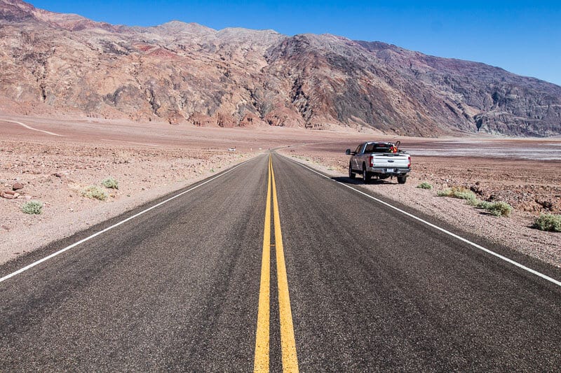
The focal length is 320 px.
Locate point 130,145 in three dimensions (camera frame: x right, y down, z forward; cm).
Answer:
(-2697, -733, 5850)

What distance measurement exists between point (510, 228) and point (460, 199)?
4.97 meters

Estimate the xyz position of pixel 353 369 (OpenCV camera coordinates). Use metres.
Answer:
(0.65, 1.62, 2.87)

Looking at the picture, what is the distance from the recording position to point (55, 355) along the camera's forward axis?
3080 millimetres

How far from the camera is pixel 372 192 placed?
1427 cm

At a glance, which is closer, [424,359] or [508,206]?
[424,359]

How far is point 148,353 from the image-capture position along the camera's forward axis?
10.1 ft

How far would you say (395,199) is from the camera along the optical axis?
41.1 feet

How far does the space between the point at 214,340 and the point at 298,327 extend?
0.88 m

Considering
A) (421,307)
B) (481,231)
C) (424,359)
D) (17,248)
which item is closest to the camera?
(424,359)

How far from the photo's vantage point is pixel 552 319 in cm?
378

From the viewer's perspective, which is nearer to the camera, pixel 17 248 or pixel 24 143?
pixel 17 248

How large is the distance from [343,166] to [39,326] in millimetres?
29891

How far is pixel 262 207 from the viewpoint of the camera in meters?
10.2

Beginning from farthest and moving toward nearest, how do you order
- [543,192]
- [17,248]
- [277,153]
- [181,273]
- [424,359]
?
1. [277,153]
2. [543,192]
3. [17,248]
4. [181,273]
5. [424,359]

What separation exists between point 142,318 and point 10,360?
1165 mm

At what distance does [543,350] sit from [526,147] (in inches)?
3225

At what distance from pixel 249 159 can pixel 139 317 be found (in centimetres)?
4111

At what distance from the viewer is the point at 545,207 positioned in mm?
12273

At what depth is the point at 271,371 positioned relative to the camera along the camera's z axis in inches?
110

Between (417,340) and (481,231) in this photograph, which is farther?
(481,231)

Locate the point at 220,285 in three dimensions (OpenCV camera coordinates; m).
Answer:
(-0.84, 1.38, 4.52)

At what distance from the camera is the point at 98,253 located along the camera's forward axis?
5934 mm
